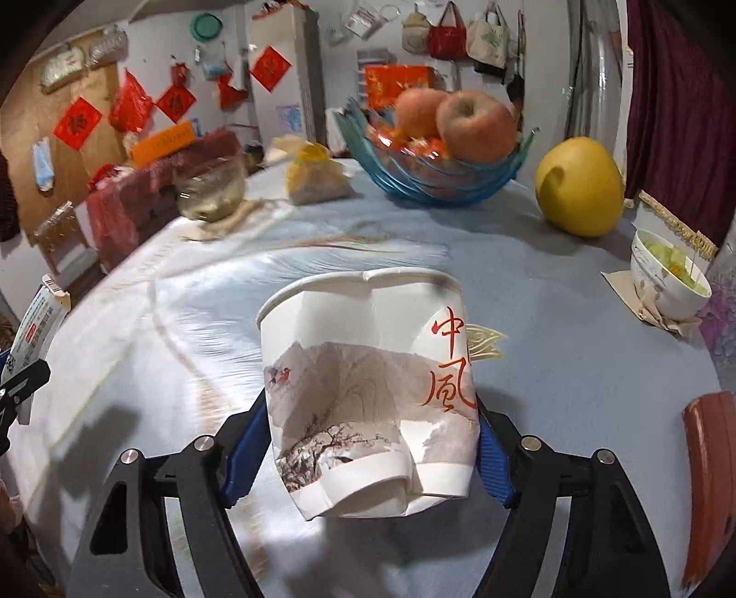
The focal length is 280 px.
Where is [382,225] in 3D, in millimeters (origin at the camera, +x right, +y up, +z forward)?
(13, 94, 295)

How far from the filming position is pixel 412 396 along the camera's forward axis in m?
0.085

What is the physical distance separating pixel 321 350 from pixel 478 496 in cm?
10.2

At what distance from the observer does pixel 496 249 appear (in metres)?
0.254

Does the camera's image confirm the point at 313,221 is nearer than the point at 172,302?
No

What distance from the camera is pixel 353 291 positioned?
3.89 inches

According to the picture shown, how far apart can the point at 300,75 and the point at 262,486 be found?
8.117 ft

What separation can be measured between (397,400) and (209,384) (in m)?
0.137

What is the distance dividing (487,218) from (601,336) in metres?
0.194

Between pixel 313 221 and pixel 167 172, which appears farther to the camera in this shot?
pixel 167 172

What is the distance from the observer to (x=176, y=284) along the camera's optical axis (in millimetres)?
244

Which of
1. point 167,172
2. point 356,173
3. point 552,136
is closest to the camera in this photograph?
point 356,173

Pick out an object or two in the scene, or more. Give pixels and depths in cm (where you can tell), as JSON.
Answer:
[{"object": "blue glass fruit bowl", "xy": [428, 180]}, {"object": "big yellow pomelo", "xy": [577, 186], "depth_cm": 23.3}, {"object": "white ceramic bowl", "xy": [667, 290]}]

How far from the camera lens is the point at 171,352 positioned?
179mm

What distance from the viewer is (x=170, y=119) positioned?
1.514 meters

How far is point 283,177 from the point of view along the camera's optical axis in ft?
1.524

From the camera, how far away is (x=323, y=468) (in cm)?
7.2

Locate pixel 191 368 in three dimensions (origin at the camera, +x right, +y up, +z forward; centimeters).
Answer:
(-12.6, -3.9, 16.8)
